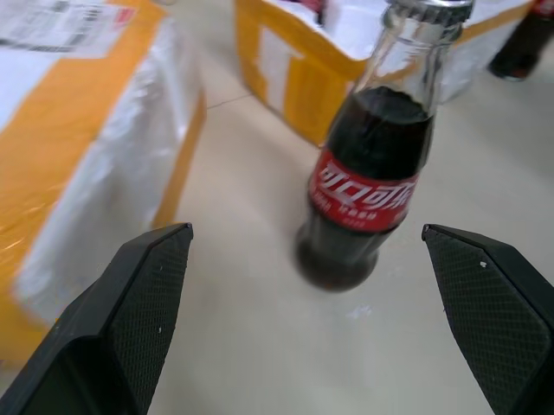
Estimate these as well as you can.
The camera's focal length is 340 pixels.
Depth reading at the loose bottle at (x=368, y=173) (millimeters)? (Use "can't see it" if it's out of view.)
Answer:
157 millimetres
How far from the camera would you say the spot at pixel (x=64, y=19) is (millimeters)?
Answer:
242 millimetres
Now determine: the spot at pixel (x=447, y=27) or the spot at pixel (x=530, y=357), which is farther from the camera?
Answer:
The spot at pixel (x=447, y=27)
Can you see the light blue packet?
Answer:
No
